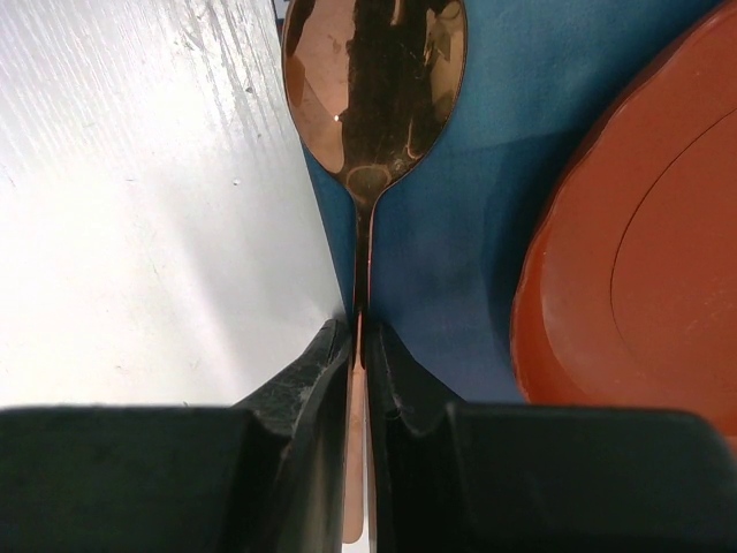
Of the spot at (200, 350) and the spot at (603, 240), the lower depth value goes to the spot at (603, 240).
Measured in 3D, the distance from the spot at (200, 350) to the spot at (603, 240) is 13.3 centimeters.
The estimated depth of the spot at (226, 313) from the camera is 14.8 centimeters.
The photo places the spot at (717, 281) at a depth of 13.4 centimeters.
The estimated depth of the spot at (302, 263) from the camera is 13.8 centimeters.
